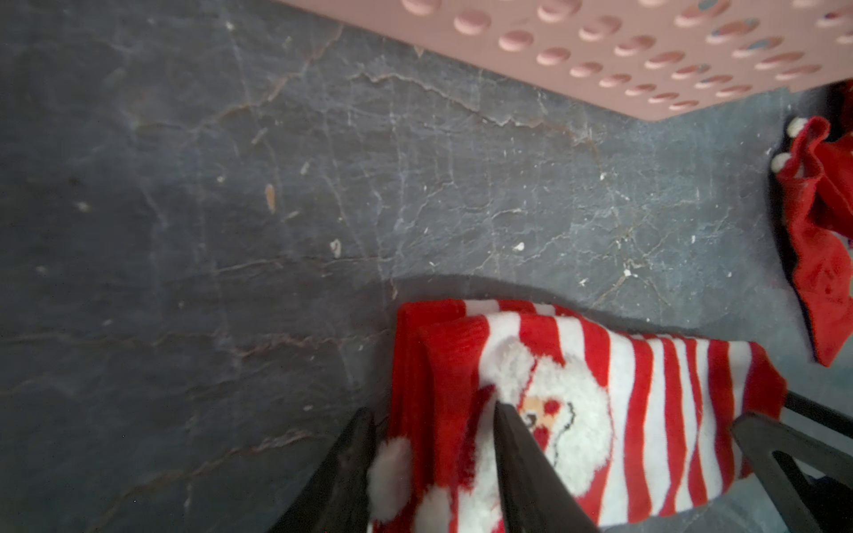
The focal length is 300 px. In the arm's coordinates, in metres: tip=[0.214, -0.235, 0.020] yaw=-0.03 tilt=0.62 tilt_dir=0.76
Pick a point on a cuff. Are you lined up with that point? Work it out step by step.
Cuff: pixel (455, 351)
Going straight down, the gripper lands at: (430, 427)
Offset right in the picture ≈ 0.002 m
Offset up in the picture ≈ 0.026 m
Picture right, in the arm's axes = (cos(yaw), sin(yaw)) = (cos(-0.03), sin(-0.03)) = (1.000, -0.030)
Picture up, in the arm's axes = (-sin(yaw), cos(yaw)) = (0.030, 1.000)
Move = offset right * picture right + offset up * picture up = 0.002 * (1.000, -0.030) + 0.026 * (0.030, 1.000) = (0.003, 0.026) m
Goal = tip + move = (0.214, -0.235) + (0.003, 0.026) = (0.217, -0.209) m
Distance to move = sqrt(0.003^2 + 0.026^2) = 0.026 m
Lined up (within 0.02 m)? 0.026 >= 0.02, so no
